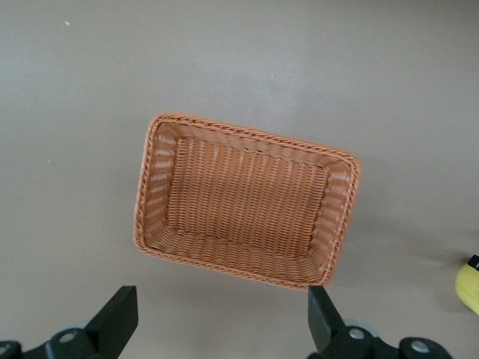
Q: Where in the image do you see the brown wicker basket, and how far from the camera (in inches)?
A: (150, 186), 18.9 inches
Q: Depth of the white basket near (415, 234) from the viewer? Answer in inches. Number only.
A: not visible
